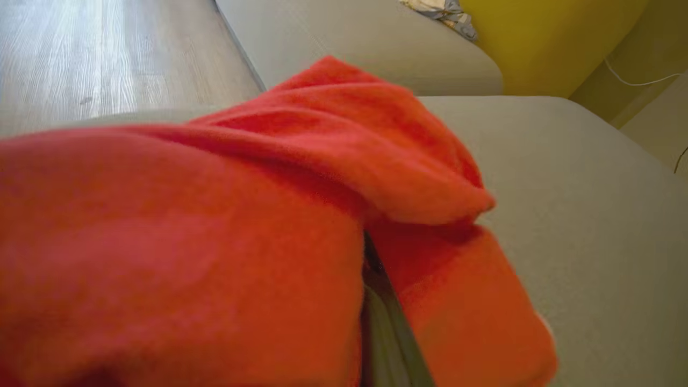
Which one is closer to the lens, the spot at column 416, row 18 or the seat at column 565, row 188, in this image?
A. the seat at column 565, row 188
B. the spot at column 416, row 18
A.
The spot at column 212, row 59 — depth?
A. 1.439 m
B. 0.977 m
B.
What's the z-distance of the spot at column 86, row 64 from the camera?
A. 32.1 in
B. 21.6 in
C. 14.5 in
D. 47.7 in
A.
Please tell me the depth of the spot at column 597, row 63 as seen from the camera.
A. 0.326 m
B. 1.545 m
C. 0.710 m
C.
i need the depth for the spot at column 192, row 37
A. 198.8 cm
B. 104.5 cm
B.
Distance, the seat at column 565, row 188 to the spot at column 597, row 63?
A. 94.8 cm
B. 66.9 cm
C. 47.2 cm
B.
